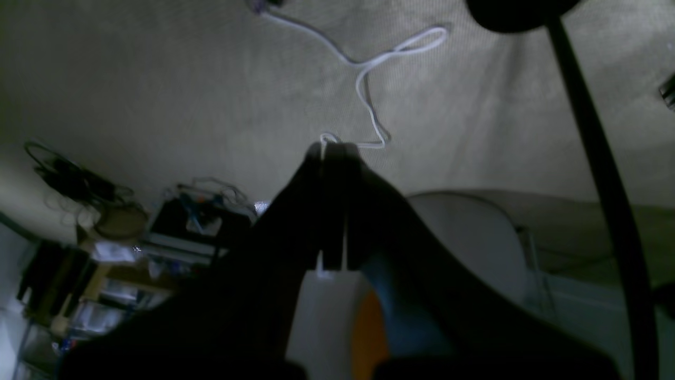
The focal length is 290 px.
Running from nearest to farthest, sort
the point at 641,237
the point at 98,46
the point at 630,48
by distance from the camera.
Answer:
1. the point at 630,48
2. the point at 98,46
3. the point at 641,237

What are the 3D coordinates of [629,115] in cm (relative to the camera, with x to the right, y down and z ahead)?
(69.1, -17.8, 67.5)

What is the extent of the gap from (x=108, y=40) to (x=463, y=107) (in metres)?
0.956

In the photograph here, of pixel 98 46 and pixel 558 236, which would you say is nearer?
pixel 98 46

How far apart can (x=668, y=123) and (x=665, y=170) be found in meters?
0.216

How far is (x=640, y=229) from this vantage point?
108.1 centimetres

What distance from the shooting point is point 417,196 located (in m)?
1.128

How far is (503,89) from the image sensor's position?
0.681 m

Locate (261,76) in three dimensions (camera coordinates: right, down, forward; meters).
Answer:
(-0.206, -0.306, 0.779)

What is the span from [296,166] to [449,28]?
713mm

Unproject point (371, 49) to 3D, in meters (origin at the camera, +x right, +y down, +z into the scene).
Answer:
(0.075, -0.319, 0.656)

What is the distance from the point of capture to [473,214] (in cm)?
105.4

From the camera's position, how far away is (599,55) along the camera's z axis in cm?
57.4

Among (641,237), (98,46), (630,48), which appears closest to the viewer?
(630,48)

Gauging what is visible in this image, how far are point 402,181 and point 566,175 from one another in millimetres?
509

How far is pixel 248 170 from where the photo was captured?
1.217 meters

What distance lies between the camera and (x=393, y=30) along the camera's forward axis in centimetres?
61.2

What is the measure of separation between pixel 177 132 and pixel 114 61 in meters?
0.299

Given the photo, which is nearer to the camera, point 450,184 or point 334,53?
point 334,53

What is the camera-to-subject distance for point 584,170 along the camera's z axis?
34.04 inches

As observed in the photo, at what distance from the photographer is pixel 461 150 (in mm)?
887

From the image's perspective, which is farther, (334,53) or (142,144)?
(142,144)

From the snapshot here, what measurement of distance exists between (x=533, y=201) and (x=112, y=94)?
1512mm
